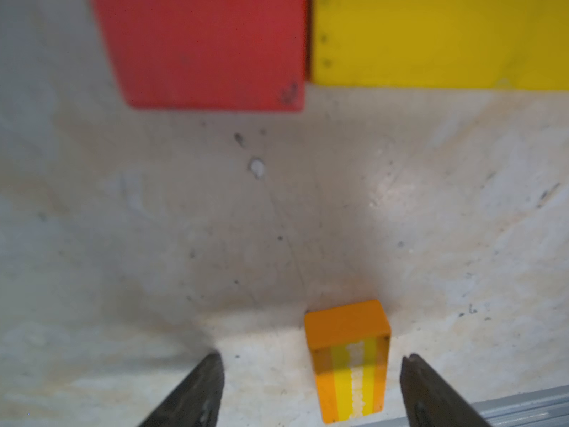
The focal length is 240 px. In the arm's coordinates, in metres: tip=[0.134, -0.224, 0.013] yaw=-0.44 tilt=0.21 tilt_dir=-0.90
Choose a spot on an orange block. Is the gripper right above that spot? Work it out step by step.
Orange block: pixel (348, 331)
Going straight down, the gripper lands at: (303, 353)
Gap right in the picture ≈ 0.014 m
Gap up in the picture ≈ 0.023 m
Picture right, in the arm's axes = (cos(yaw), sin(yaw)) = (cos(-0.44), sin(-0.44)) = (0.905, -0.426)
Picture up, in the arm's axes = (-sin(yaw), cos(yaw)) = (0.426, 0.905)
Move = gap right × picture right + gap up × picture up = 0.014 × (0.905, -0.426) + 0.023 × (0.426, 0.905) = (0.022, 0.015) m
Goal = tip + move = (0.134, -0.224) + (0.022, 0.015) = (0.156, -0.209) m
Distance to move = √(0.022² + 0.015²) = 0.027 m
Lined up (within 0.02 m)? 0.027 ≥ 0.02, so no
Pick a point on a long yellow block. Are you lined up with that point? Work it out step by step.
Long yellow block: pixel (559, 45)
Going straight down, the gripper lands at: (303, 353)
Gap right in the picture ≈ 0.045 m
Gap up in the picture ≈ 0.095 m
Picture right, in the arm's axes = (cos(yaw), sin(yaw)) = (cos(-0.44), sin(-0.44)) = (0.905, -0.426)
Picture up, in the arm's axes = (-sin(yaw), cos(yaw)) = (0.426, 0.905)
Move = gap right × picture right + gap up × picture up = 0.045 × (0.905, -0.426) + 0.095 × (0.426, 0.905) = (0.081, 0.067) m
Goal = tip + move = (0.134, -0.224) + (0.081, 0.067) = (0.215, -0.157) m
Distance to move = √(0.081² + 0.067²) = 0.105 m
Lined up (within 0.02 m)? 0.105 ≥ 0.02, so no
